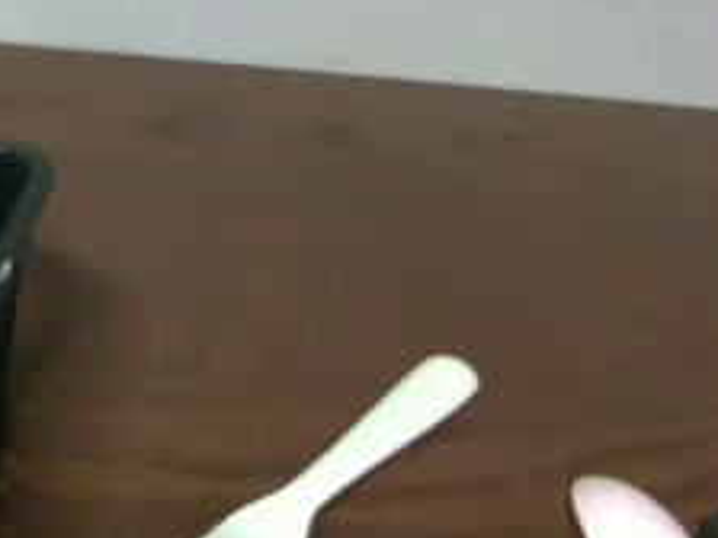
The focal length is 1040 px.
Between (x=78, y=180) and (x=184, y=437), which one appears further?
(x=78, y=180)

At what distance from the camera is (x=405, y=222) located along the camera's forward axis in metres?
0.494

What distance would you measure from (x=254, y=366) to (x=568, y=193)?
22.4 cm

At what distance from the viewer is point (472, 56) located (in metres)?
0.627

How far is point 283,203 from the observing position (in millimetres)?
489

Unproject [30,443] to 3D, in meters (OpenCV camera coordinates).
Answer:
(-0.108, 0.057, 0.332)

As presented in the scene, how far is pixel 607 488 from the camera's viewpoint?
366 millimetres

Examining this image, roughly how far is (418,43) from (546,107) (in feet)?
0.278

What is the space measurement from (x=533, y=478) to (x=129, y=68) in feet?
1.119

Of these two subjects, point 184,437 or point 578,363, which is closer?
point 184,437

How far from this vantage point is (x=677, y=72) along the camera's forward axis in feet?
2.141

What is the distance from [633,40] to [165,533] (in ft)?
1.451

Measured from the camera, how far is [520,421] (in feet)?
1.283

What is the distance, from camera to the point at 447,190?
0.525m

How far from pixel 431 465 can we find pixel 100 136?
9.91 inches

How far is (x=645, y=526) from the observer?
0.353 m

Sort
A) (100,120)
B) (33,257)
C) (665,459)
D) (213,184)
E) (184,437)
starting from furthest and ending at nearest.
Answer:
(100,120)
(213,184)
(33,257)
(665,459)
(184,437)

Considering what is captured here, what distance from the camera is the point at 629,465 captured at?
0.383 metres

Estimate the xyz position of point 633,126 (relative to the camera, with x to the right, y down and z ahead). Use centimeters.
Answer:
(15.4, -8.3, 62.7)

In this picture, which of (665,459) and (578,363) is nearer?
(665,459)

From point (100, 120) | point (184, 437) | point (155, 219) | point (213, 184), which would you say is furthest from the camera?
point (100, 120)

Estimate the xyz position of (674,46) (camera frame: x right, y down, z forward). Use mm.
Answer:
(182, -132, 642)

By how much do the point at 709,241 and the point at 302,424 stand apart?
0.832 feet
